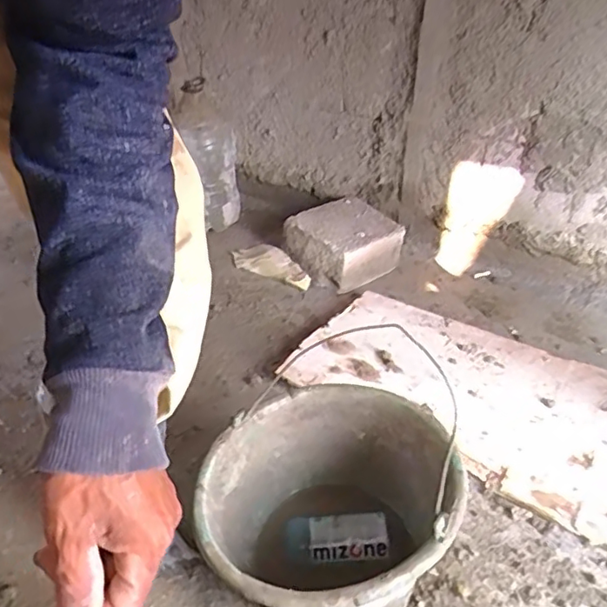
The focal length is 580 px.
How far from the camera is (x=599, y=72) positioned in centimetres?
91.9

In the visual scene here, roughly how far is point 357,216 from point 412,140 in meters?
0.186

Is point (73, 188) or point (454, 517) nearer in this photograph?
point (73, 188)

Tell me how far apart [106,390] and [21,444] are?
61.5cm

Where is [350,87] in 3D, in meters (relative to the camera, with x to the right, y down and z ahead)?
(0.097, -0.449, 1.205)

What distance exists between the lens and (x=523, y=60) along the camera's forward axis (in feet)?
3.248

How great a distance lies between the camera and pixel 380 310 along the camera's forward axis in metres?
1.065

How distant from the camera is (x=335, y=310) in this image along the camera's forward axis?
3.551 ft

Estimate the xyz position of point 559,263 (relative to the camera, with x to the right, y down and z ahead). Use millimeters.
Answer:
(508, -78, 1151)

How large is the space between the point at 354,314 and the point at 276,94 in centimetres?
56.3

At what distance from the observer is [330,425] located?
696mm

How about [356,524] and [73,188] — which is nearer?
[73,188]

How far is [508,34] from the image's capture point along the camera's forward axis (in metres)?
0.985

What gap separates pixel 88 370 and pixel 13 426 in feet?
2.118

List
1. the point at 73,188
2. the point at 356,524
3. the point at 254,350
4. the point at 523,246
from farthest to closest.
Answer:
1. the point at 523,246
2. the point at 254,350
3. the point at 356,524
4. the point at 73,188

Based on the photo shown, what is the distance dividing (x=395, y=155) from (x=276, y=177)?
321 mm

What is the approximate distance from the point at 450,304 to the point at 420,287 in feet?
0.241

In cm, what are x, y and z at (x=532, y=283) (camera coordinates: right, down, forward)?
(45.9, -3.9, 116.2)

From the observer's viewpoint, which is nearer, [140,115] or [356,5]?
[140,115]

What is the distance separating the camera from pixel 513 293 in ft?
3.773

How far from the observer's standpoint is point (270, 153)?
140.0 centimetres

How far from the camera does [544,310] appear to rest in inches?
43.68

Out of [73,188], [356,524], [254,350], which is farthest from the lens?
[254,350]
